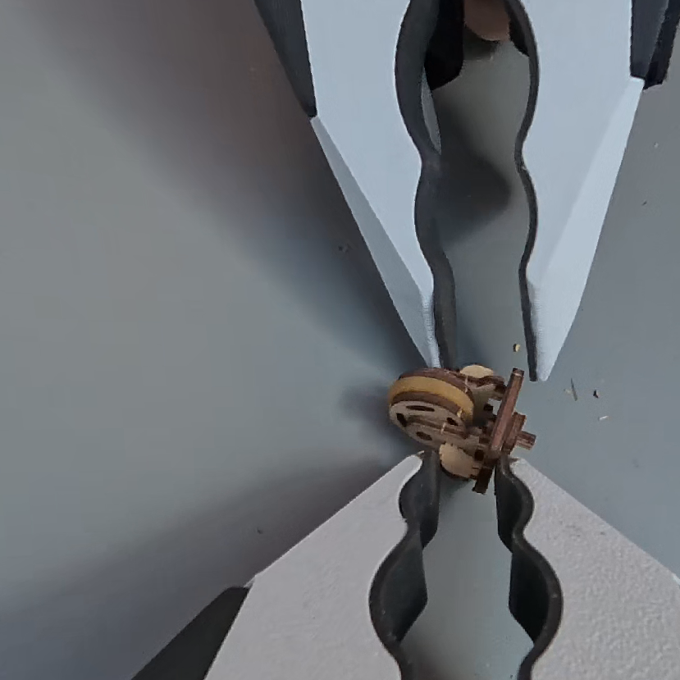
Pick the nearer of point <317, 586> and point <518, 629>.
Point <317, 586>, it seems.
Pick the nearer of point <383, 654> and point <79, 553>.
Point <383, 654>, it seems.
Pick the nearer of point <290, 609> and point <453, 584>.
Point <290, 609>, it seems.
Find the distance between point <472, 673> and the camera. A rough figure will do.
14 centimeters.
